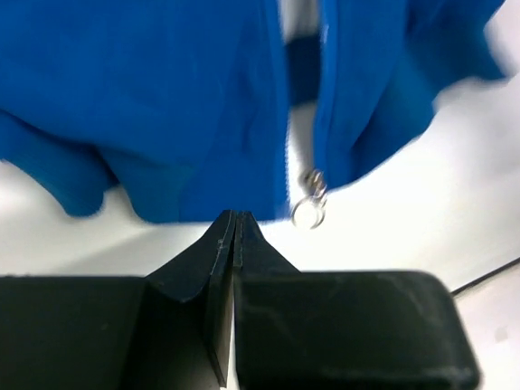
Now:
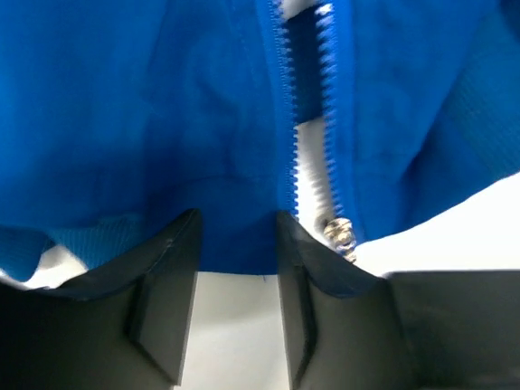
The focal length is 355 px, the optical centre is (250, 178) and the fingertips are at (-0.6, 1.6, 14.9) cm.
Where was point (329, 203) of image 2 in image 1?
[311, 160]
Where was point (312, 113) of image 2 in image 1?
[299, 100]
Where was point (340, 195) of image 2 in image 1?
[321, 153]
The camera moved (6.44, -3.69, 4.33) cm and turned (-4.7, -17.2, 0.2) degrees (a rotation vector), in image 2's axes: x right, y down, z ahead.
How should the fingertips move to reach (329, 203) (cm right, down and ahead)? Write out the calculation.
Same point in image 1: (311, 160)
Lens distortion: small
With the camera's turn undone = (311, 160) rotated by (4.7, 17.2, -0.2) degrees = (431, 126)
Shift in x = 431 − 329 = 102 px
Pixels from centre = 431 − 250 = 181 px
Depth = (focal length × move right − pixels from centre × move ahead) ÷ shift = (355 × 6.44 − 181 × 4.33) ÷ 102 = (2286.2 − 783.73) ÷ 102 = 1502.47 ÷ 102 = 14.7 cm
Right of the camera = (x − centre x) × depth ÷ focal length = (329 − 250) × 14.7 ÷ 355 = 3.3 cm
Down from the camera = (y − centre y) × depth ÷ focal length = (203 − 178) × 14.7 ÷ 355 = 1.0 cm
Offset = (right, down, depth) − fingertips = (3.3, 1.0, 14.7) − (-0.6, 1.6, 14.9) = (3.9, -0.6, -0.2) cm
Would closing now pinch that exact spot? maybe
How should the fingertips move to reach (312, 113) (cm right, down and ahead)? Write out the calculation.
Same point in image 1: (299, 100)
Lens distortion: small
With the camera's turn undone = (299, 100) rotated by (4.7, 17.2, -0.2) degrees = (418, 59)
Shift in x = 418 − 312 = 106 px
Pixels from centre = 418 − 250 = 168 px
Depth = (focal length × move right − pixels from centre × move ahead) ÷ shift = (355 × 6.44 − 168 × 4.33) ÷ 106 = (2286.2 − 727.44) ÷ 106 = 1558.76 ÷ 106 = 14.7 cm
Right of the camera = (x − centre x) × depth ÷ focal length = (312 − 250) × 14.7 ÷ 355 = 2.6 cm
Down from the camera = (y − centre y) × depth ÷ focal length = (113 − 178) × 14.7 ÷ 355 = -2.7 cm
Offset = (right, down, depth) − fingertips = (2.6, -2.7, 14.7) − (-0.6, 1.6, 14.9) = (3.2, -4.3, -0.2) cm
Would closing now pinch that exact spot? no
